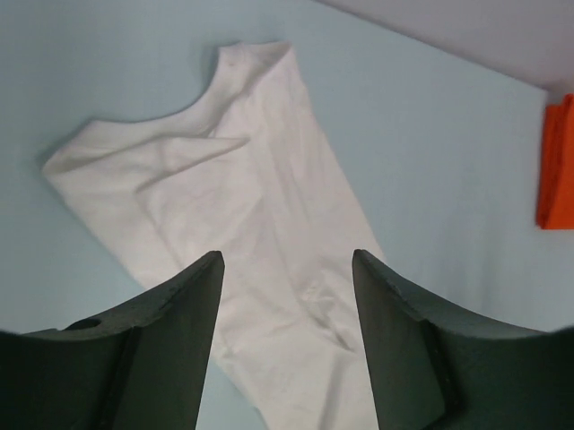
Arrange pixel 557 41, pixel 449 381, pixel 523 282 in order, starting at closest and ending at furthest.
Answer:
pixel 449 381 → pixel 557 41 → pixel 523 282

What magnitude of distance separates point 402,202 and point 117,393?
41.1cm

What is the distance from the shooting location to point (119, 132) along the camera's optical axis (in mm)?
289

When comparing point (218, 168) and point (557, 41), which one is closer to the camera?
point (218, 168)

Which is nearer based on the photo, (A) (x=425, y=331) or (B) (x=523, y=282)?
(A) (x=425, y=331)

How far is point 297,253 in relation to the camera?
0.36m

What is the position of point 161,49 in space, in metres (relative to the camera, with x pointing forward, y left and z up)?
(0.303, 0.110, 0.138)

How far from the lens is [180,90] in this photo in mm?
311

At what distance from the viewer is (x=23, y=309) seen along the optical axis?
0.27 metres

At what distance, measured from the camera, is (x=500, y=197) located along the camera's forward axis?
1.724 feet

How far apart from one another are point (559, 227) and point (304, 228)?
0.47 metres

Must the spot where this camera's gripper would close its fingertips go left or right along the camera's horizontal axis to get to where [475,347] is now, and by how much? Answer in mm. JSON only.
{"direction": "right", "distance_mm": 30}

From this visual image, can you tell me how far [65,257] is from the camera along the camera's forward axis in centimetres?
27.7

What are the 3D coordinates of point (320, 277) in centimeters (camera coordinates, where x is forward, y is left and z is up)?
(37.6, -3.3, -7.2)

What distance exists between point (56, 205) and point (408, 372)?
0.940 ft

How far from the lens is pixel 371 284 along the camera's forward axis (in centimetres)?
11.8

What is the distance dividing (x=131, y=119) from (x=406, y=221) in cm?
32.5

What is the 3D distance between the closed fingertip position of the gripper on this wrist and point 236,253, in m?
0.19

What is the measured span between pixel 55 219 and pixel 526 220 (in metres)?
0.63

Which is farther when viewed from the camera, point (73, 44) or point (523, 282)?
point (523, 282)

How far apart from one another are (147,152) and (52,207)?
8.4cm

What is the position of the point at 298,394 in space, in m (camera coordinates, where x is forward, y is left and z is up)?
(0.370, -0.009, -0.197)

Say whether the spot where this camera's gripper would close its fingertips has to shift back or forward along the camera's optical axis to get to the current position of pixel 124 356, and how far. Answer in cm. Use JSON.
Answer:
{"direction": "back", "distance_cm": 8.6}

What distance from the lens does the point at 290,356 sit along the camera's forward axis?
361 mm

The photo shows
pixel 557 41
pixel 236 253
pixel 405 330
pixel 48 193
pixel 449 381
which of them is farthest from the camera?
pixel 557 41

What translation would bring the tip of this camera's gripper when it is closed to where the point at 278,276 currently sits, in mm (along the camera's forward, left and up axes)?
(202, 9, -48)

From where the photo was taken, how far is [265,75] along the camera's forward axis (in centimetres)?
33.8
